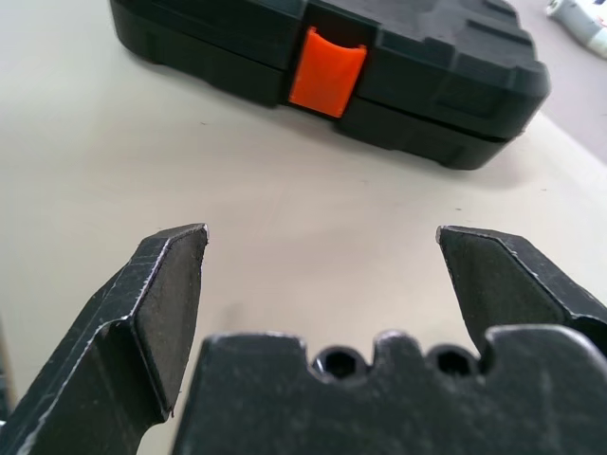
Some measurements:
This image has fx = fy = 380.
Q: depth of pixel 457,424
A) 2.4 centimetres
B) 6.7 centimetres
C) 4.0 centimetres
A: C
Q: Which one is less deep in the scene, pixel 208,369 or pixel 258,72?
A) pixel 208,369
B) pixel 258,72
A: A
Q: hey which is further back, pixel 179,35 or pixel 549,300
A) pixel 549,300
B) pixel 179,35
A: B
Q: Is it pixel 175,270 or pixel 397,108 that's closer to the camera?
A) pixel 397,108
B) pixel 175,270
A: B
